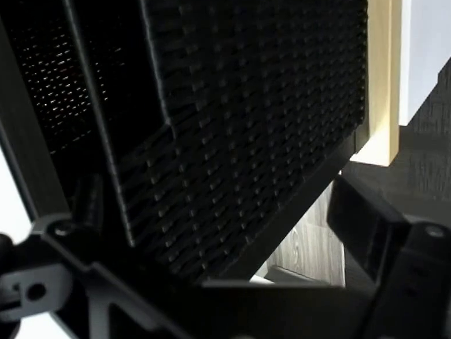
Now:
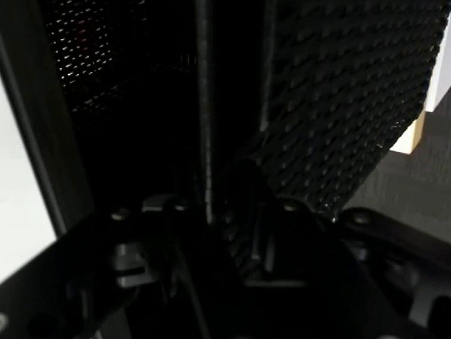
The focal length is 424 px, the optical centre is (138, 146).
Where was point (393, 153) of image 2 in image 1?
[394, 172]
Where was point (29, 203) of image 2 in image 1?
[11, 209]
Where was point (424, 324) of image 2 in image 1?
on the gripper
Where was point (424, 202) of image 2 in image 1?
[430, 220]
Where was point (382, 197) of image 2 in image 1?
hidden
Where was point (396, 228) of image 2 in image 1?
on the gripper
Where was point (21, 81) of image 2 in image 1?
out of view
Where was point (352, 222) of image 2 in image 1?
on the gripper
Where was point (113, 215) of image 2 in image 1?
on the gripper
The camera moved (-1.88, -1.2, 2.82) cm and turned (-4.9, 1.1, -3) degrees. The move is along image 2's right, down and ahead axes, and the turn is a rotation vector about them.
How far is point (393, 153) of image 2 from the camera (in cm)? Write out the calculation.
Same point in image 1: (394, 172)
Lens distortion: small
Corrected for the turn = (394, 172) rotated by (4.9, -1.1, 3) degrees = (382, 149)
Shift in x = 382 - 393 = -11 px
Pixels from centre = 382 - 138 = 244 px
Depth = (focal length · move right - pixels from centre · move ahead) / shift = (424 · (-1.88) - 244 · 2.82) / (-11) = (-797.12 - 688.08) / (-11) = -1485.2 / (-11) = 135.0 cm
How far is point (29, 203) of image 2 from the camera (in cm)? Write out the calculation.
Same point in image 1: (11, 209)
Lens distortion: small
Corrected for the turn = (11, 209) rotated by (4.9, -1.1, 3) degrees = (1, 166)
Shift in y = 166 - 203 = -37 px
Pixels from centre = 166 - 146 = 20 px
Depth = (focal length · move down - pixels from centre · move ahead) / shift = (424 · (-1.2) - 20 · 2.82) / (-37) = (-508.8 - 56.4) / (-37) = -565.2 / (-37) = 15.3 cm
